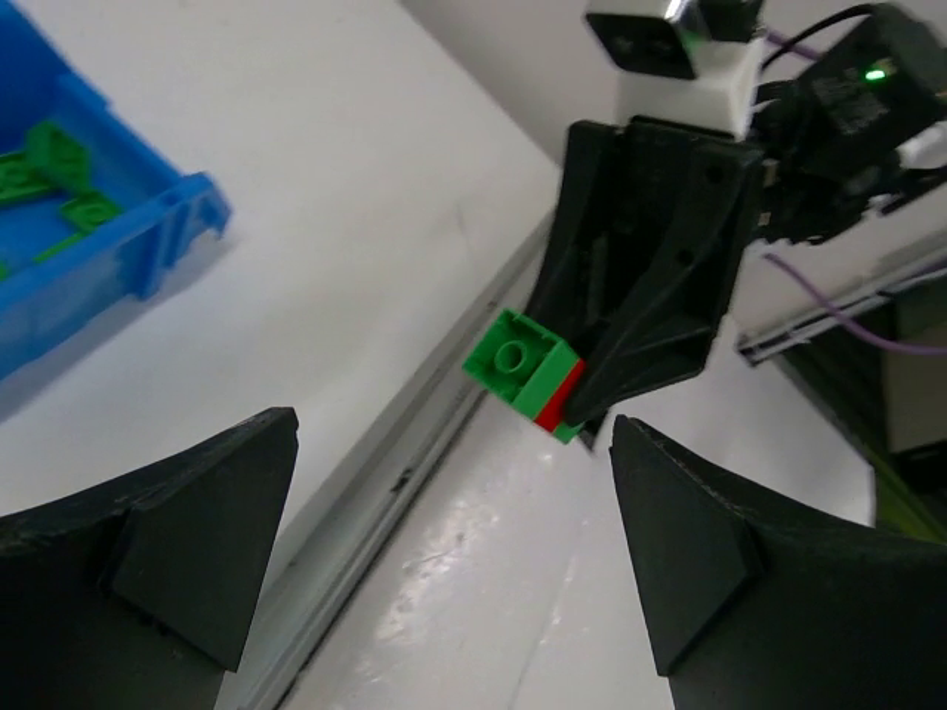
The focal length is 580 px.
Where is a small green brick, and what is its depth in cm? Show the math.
Location: (521, 361)
Opposite edges: (486, 336), (557, 388)
Apparent span = √((557 - 486)² + (388 - 336)²) = 88 px
Real span ≈ 3.5 cm
Distance = focal length · real span / apparent span = 580 · 3.5 / 88 = 23.1 cm
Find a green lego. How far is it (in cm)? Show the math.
Location: (56, 156)
Opposite edges: (45, 177), (75, 140)
Apparent span = √((75 - 45)² + (177 - 140)²) = 48 px
Real span ≈ 3.3 cm
Distance = focal length · real span / apparent span = 580 · 3.3 / 48 = 39.9 cm
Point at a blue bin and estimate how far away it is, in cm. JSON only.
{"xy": [54, 295], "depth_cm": 30.6}
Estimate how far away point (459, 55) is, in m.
0.811
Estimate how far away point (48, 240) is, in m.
0.389
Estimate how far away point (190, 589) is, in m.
0.096
